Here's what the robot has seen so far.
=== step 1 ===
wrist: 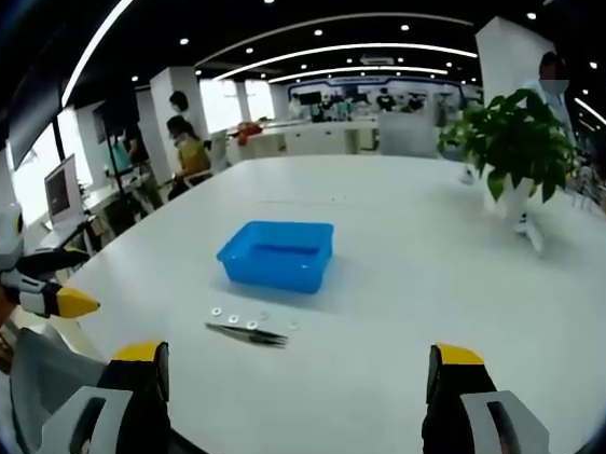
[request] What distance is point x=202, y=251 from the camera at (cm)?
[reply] about 45.7 cm
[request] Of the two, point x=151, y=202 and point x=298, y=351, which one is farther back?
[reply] point x=151, y=202
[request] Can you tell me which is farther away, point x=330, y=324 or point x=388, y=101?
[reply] point x=388, y=101
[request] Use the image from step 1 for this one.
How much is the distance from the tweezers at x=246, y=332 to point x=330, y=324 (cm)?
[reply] about 11.0 cm
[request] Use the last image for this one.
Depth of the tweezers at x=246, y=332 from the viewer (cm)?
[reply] about 26.9 cm
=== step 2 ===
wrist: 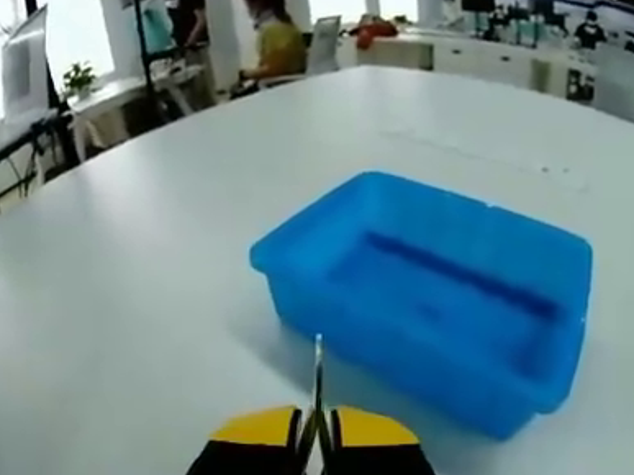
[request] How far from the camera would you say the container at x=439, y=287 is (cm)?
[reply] about 21.5 cm
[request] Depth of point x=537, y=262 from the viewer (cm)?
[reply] about 18.6 cm
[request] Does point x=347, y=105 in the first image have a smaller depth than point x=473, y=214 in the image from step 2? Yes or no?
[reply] no
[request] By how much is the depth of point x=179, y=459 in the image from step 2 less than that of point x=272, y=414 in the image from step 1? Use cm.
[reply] 3.4 cm
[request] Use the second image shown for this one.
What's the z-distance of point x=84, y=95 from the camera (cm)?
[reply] about 221.1 cm
